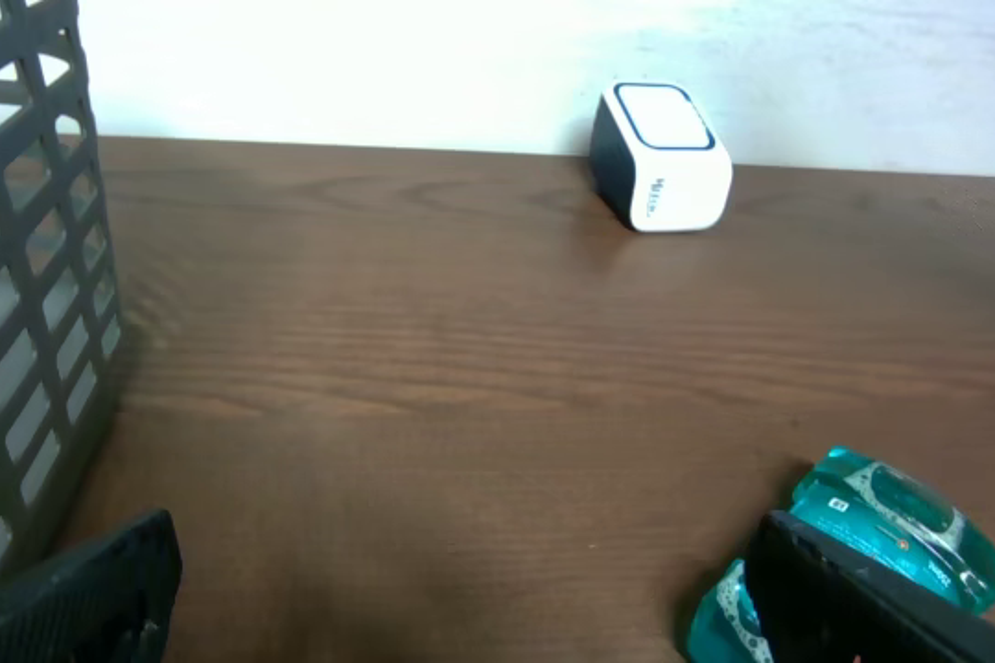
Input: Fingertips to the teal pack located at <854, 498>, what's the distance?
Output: 18.2 cm
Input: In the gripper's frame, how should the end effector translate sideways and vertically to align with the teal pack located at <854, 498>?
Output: right by 14.0 cm / down by 7.2 cm
